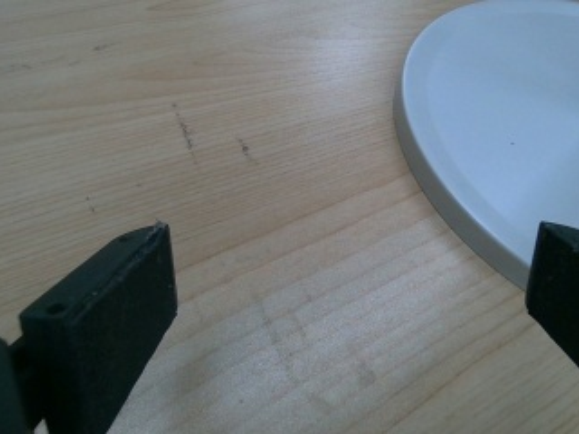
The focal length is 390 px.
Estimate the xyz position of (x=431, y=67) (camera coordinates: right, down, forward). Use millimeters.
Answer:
(70, -73, 188)

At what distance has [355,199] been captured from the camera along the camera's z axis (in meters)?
0.158

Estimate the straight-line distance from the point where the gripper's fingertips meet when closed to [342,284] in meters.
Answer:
0.030

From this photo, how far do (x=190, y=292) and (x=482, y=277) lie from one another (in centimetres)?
10.5

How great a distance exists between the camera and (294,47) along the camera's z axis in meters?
0.210

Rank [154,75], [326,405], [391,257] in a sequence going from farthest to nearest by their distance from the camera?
1. [154,75]
2. [391,257]
3. [326,405]

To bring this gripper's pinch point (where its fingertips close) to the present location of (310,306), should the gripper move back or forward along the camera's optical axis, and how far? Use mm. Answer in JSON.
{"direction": "forward", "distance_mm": 20}

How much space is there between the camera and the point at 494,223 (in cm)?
14.1

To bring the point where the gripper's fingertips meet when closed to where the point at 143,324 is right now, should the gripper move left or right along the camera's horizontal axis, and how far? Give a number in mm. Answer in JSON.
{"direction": "left", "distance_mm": 44}

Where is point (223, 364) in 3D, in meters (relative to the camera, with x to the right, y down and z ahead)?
(-0.020, 0.046, 0.122)

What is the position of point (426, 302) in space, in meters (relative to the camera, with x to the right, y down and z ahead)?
(0.048, 0.030, 0.135)

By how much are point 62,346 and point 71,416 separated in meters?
0.012

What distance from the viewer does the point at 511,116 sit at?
17.3cm

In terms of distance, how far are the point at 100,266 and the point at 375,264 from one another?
96mm

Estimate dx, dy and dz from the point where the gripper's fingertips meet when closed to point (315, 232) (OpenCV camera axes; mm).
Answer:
(-5, -2, 36)

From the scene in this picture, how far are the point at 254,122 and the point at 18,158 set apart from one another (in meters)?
0.096

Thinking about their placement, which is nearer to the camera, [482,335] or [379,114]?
[482,335]

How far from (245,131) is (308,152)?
0.099 ft

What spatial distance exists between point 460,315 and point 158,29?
20.3 centimetres

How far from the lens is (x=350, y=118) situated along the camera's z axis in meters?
0.183

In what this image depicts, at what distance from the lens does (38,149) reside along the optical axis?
16.5 centimetres

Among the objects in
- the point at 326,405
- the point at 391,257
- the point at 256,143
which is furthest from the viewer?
the point at 256,143

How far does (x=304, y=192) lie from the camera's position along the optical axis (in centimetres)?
15.9

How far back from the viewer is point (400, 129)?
6.88 inches

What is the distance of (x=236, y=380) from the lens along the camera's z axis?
0.120 metres

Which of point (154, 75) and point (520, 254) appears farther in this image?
point (154, 75)

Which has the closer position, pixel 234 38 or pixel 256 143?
pixel 256 143
